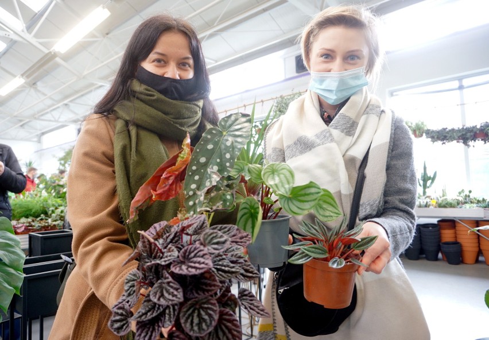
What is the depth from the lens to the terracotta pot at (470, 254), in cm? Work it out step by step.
Edge pixels: (470, 246), (470, 264)
Physical span across the view ≈ 26.7 cm
Span in the image = 264 − 246 = 18 px
Focal length ≈ 310 px
Depth = focal length × physical span ÷ span in the image = 310 × 26.7 ÷ 18 = 459.8 cm
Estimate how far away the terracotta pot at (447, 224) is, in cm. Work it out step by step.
Edge pixels: (437, 223), (455, 223)
Physical span across the view ≈ 27.8 cm
Span in the image = 455 − 437 = 18 px
Depth = focal length × physical span ÷ span in the image = 310 × 27.8 ÷ 18 = 478.8 cm
